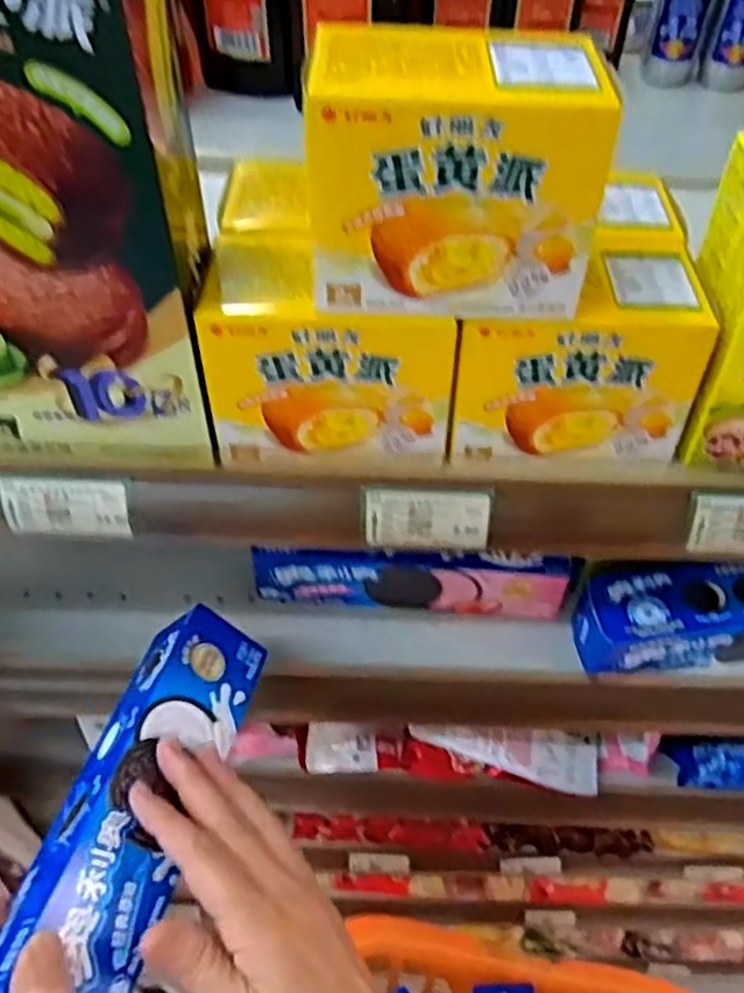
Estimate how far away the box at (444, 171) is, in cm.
31.9
